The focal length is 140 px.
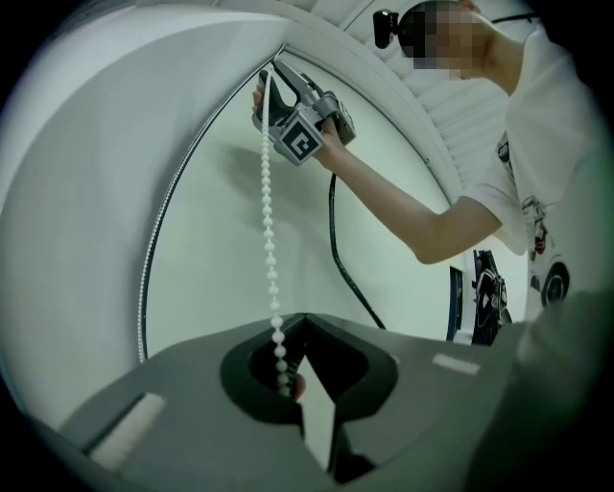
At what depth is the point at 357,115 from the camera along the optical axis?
1.972 feet

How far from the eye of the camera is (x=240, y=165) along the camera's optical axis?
0.824 feet

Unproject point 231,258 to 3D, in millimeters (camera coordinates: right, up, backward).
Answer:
(-120, -23, -218)

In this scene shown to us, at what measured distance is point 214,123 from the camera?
0.23 meters

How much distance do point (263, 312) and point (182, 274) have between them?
141mm

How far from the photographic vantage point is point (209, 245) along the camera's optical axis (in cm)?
20.5

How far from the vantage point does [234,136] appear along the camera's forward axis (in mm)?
253

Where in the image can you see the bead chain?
(269, 222)

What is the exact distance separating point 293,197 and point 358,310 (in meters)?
0.30

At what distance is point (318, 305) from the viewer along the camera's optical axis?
0.27m

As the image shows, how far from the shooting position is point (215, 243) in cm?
20.9

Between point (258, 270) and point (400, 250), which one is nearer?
point (258, 270)

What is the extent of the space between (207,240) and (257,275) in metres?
0.10

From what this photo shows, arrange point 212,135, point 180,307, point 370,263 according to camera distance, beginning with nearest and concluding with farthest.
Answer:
point 180,307, point 212,135, point 370,263

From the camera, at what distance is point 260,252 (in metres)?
0.24

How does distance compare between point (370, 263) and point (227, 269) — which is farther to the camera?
point (370, 263)

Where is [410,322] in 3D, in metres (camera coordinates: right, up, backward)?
(0.379, -0.286, -0.422)

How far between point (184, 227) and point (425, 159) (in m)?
1.95
